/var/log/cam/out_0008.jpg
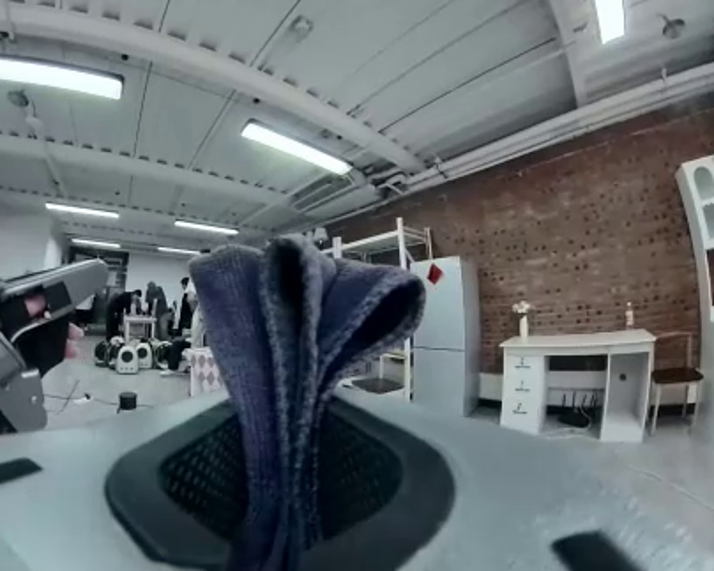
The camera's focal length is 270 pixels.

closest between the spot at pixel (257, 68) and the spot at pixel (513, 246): the spot at pixel (257, 68)
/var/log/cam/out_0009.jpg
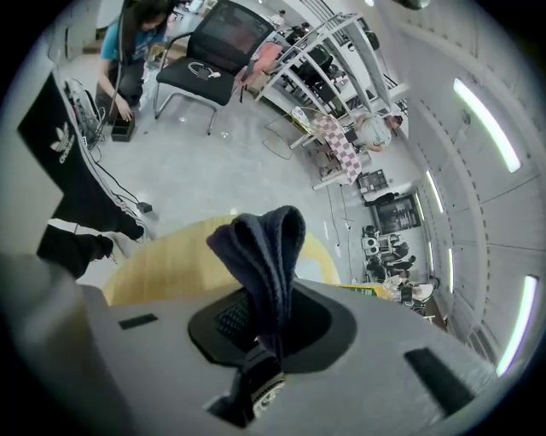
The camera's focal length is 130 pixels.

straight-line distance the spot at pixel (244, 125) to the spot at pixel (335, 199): 2.18 meters
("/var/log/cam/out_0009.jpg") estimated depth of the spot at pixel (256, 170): 1.26 meters
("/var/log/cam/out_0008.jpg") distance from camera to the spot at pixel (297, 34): 1.32 meters
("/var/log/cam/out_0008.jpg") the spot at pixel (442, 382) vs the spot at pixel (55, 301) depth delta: 2.51 meters
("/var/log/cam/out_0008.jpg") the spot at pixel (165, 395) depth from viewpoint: 2.46 meters
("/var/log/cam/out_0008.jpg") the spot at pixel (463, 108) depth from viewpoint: 2.32 meters
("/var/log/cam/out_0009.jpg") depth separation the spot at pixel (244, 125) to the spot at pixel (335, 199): 1.23 meters
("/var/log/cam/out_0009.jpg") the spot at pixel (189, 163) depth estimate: 0.83 meters
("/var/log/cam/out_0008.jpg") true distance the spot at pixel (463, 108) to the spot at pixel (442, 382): 2.64 meters
